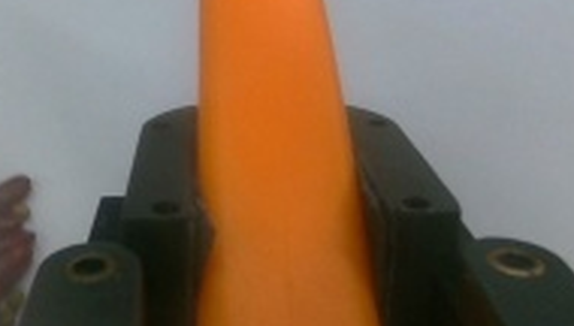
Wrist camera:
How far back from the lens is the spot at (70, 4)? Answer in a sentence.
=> It's about 23.4cm away.
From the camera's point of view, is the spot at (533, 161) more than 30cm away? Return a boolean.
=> False
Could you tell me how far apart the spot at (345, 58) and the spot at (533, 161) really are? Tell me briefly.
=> ~6.8cm
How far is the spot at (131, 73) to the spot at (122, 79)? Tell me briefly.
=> Roughly 0.4cm.
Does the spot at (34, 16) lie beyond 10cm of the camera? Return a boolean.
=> True
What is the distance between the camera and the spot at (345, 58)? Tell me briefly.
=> 23.3cm.
